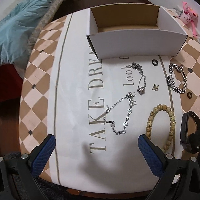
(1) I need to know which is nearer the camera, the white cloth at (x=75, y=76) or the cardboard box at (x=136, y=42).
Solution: the cardboard box
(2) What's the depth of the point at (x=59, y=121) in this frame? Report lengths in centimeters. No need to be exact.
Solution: 18 cm
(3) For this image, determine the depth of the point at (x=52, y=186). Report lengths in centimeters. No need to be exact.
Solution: 15 cm
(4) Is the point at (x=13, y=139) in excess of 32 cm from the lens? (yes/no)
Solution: yes
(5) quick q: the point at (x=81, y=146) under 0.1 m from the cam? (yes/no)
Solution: no
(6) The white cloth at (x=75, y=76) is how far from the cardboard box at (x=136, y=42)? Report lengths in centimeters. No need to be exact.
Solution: 13 cm
